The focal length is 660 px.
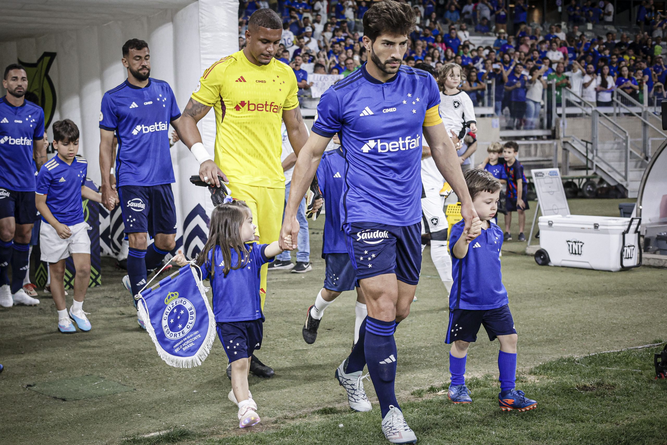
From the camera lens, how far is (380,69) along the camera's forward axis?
335cm

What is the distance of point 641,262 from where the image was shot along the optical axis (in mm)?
8258

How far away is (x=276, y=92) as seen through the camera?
14.7 ft

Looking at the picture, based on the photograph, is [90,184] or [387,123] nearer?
[387,123]

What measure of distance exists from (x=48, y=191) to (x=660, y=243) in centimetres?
739

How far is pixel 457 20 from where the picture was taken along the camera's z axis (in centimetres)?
2505

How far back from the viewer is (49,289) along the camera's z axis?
7.82m

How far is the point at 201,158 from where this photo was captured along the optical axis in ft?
13.9

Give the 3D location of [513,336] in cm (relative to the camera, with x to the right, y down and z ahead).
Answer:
(101, 64, 373)

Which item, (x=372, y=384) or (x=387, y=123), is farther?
(x=372, y=384)

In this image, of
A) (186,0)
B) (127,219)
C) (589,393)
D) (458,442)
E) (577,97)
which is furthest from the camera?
(577,97)

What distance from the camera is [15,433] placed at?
357 centimetres

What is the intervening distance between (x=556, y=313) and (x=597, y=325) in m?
0.50

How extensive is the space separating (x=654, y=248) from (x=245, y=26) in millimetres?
11655

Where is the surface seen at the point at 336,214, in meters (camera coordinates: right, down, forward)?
(0.02, -0.05, 4.59)

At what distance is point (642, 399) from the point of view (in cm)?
371

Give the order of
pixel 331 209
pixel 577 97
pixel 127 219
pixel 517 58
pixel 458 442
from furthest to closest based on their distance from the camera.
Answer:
pixel 517 58, pixel 577 97, pixel 127 219, pixel 331 209, pixel 458 442

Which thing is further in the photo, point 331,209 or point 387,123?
point 331,209

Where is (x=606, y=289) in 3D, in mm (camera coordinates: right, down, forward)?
(2949, 721, 7180)

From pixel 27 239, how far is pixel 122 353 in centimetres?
265

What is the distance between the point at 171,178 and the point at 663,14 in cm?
3152

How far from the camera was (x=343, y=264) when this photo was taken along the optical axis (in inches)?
181

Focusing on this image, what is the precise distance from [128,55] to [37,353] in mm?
2584
